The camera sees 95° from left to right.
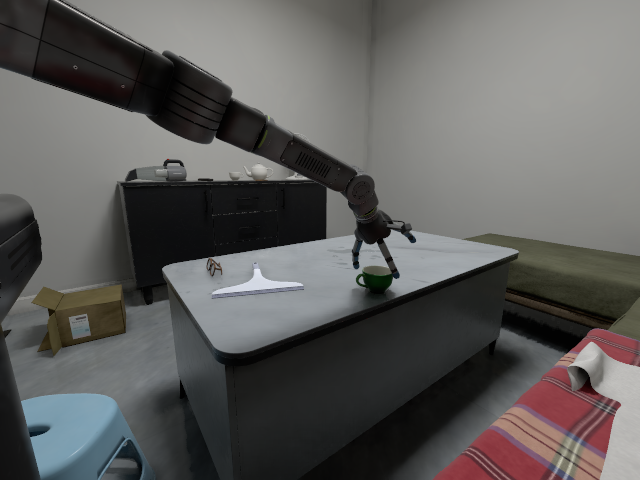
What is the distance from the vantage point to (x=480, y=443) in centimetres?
46.9

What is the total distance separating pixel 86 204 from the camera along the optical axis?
1987 millimetres

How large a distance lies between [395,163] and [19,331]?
3.186 metres

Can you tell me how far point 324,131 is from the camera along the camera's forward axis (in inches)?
118.91

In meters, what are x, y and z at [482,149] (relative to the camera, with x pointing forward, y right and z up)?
(2.400, 1.330, 0.741)

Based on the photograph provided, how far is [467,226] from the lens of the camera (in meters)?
2.582

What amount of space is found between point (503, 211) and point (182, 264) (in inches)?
92.63

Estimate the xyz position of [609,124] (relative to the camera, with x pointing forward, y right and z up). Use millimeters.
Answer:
(1794, 1771, 707)

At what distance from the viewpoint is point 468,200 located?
254.5cm

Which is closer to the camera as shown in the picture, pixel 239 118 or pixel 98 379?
pixel 239 118

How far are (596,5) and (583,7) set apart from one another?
0.210 ft

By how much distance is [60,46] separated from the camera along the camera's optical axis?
10.81 inches

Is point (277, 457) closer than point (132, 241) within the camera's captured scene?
Yes

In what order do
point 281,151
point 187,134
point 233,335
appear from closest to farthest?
point 187,134 → point 281,151 → point 233,335

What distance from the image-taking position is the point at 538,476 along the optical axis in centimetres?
41.9

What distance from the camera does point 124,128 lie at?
6.685 ft

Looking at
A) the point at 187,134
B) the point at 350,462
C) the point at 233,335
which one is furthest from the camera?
the point at 350,462

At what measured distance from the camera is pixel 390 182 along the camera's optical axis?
3.204m

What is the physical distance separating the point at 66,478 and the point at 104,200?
1.902 m

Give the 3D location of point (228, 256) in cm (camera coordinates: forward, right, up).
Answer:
(118.8, -37.1, -6.7)

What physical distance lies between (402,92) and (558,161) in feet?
5.074

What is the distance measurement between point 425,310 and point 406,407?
431 millimetres
